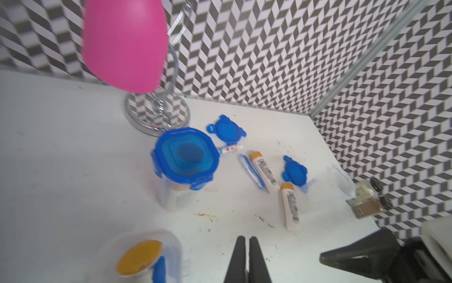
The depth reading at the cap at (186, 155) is 0.22 m.
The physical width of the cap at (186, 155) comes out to 0.09 m.
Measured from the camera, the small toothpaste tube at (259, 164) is 0.45 m away.
